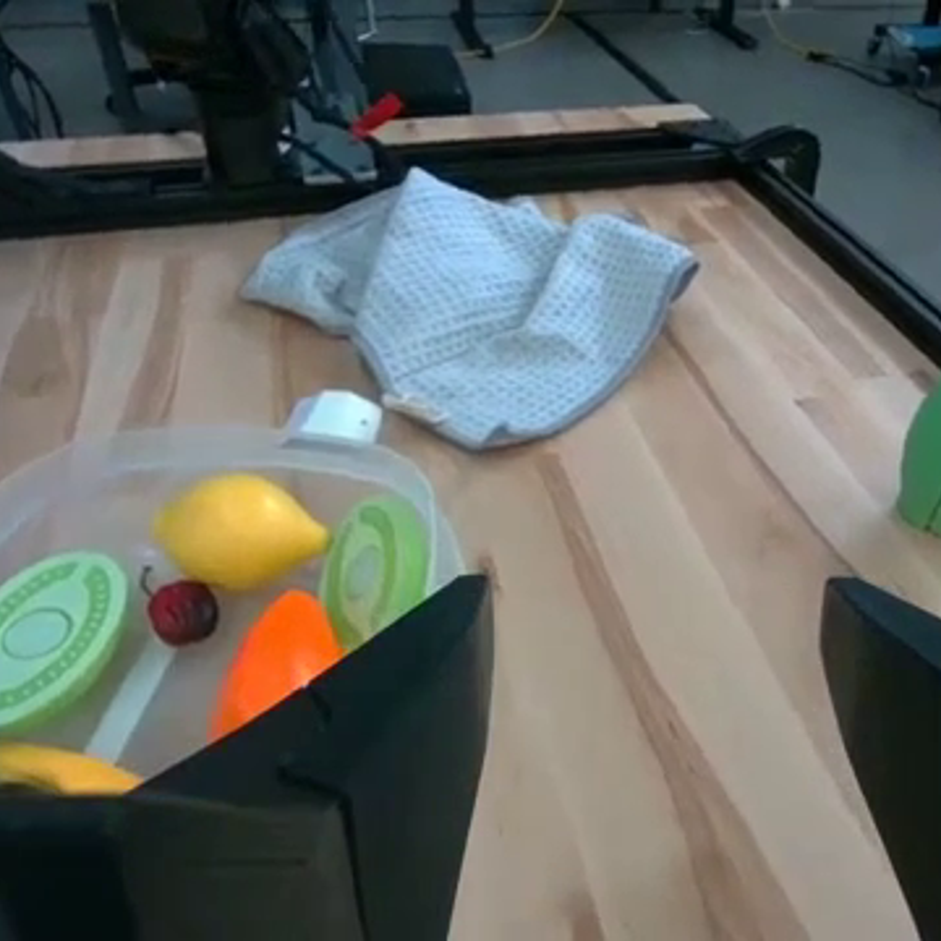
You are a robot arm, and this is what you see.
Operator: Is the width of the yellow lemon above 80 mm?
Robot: No.
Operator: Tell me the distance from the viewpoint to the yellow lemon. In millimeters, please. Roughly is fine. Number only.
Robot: 308
